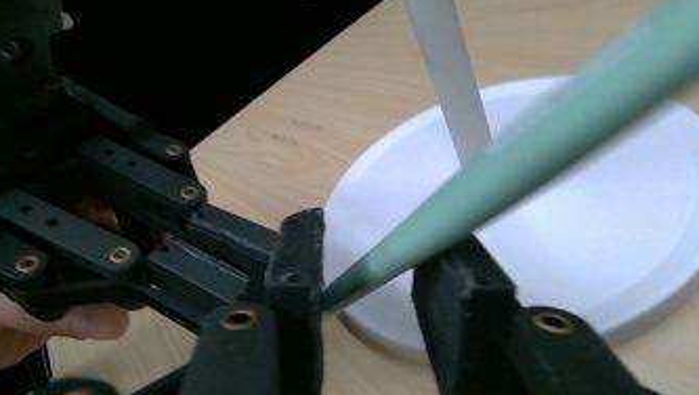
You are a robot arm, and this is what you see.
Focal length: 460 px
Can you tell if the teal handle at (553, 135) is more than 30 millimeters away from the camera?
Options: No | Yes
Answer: Yes
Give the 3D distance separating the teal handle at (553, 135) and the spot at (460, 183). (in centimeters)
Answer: 1.6 centimeters
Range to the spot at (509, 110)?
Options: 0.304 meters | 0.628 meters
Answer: 0.304 meters
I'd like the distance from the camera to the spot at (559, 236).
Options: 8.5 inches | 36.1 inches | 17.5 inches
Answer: 8.5 inches
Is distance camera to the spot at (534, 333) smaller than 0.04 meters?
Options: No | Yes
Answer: No
